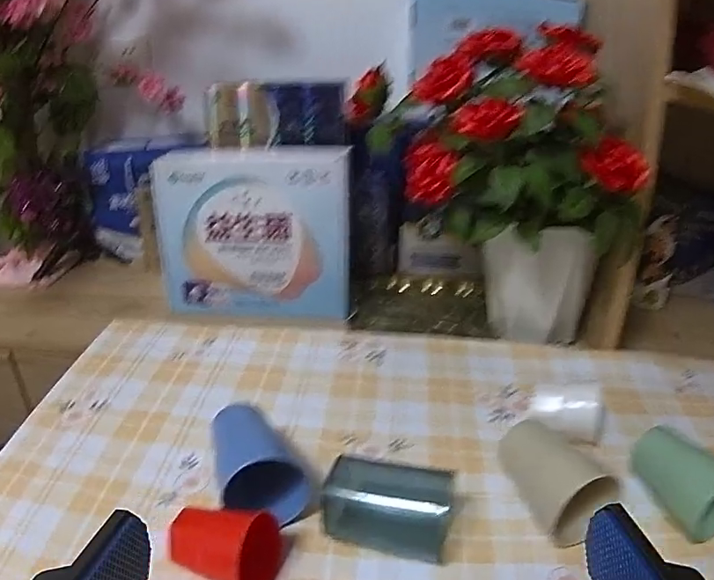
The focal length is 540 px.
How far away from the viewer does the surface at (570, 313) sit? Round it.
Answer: Approx. 27 in
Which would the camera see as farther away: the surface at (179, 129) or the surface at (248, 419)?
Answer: The surface at (179, 129)
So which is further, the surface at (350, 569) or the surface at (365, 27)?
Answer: The surface at (365, 27)
